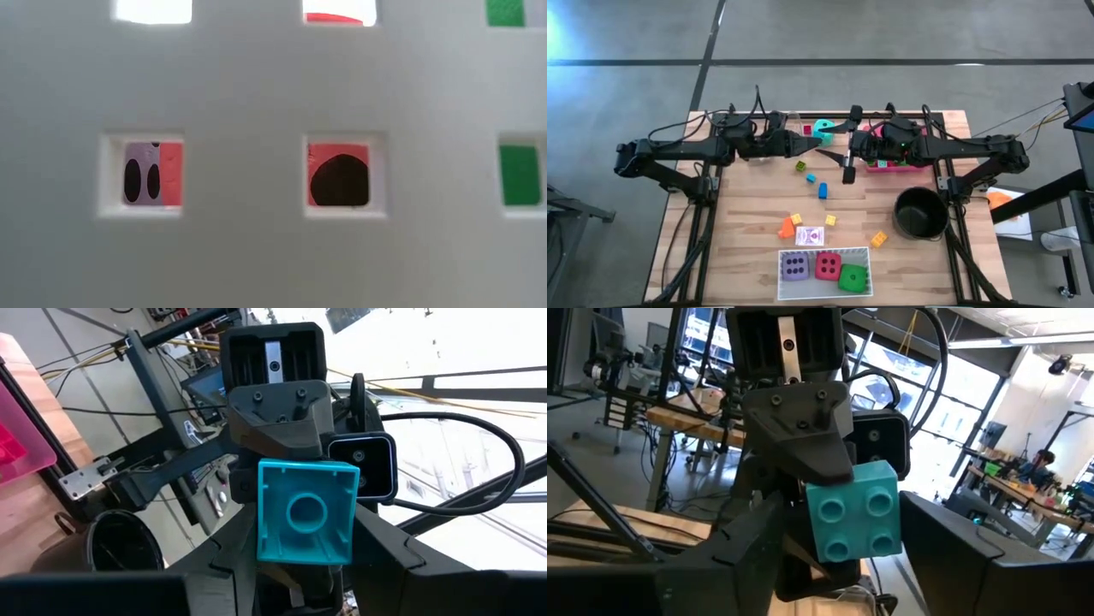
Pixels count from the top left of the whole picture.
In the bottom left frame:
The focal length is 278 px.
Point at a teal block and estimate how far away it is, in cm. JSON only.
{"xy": [308, 512], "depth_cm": 9.9}
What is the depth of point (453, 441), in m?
2.759
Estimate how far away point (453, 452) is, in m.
2.755
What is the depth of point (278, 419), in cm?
15.2
